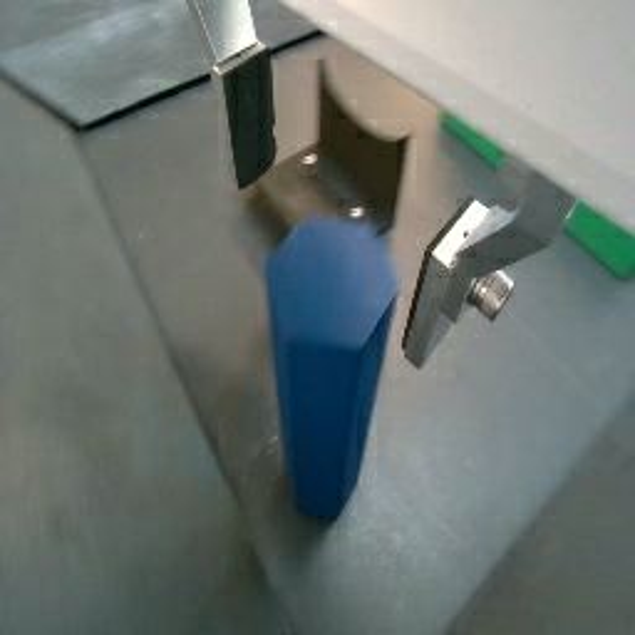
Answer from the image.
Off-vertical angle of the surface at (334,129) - 4°
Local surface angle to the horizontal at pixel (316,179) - 1°
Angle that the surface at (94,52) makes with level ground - 43°
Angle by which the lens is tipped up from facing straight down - 37°
